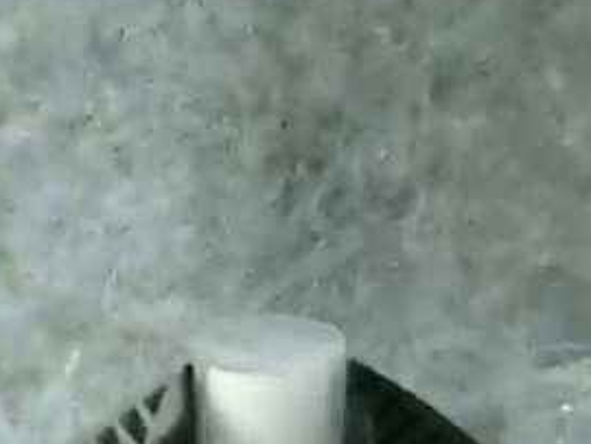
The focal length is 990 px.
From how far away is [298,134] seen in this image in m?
0.169

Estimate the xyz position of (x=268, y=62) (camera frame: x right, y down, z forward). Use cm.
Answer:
(-0.5, -2.7, 16.9)

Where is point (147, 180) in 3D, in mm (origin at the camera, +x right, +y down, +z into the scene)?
(-25, -7, 170)

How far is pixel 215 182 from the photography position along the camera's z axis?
170 mm

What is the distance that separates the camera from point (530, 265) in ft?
0.552

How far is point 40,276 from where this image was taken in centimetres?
17.1

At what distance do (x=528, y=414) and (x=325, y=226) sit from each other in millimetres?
48

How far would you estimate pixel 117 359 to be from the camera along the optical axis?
0.559 feet

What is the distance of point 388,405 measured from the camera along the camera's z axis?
12.6 centimetres

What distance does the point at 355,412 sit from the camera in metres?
0.129

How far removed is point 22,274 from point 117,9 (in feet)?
0.156

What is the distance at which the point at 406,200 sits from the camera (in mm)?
169

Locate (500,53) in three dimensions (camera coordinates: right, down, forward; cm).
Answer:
(3.4, -2.8, 16.7)

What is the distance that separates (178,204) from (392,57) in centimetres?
4.4

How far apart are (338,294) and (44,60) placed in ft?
0.208

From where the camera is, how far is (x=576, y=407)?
0.554 feet

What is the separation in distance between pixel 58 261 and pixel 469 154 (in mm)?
73

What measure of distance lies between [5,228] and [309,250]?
0.052m
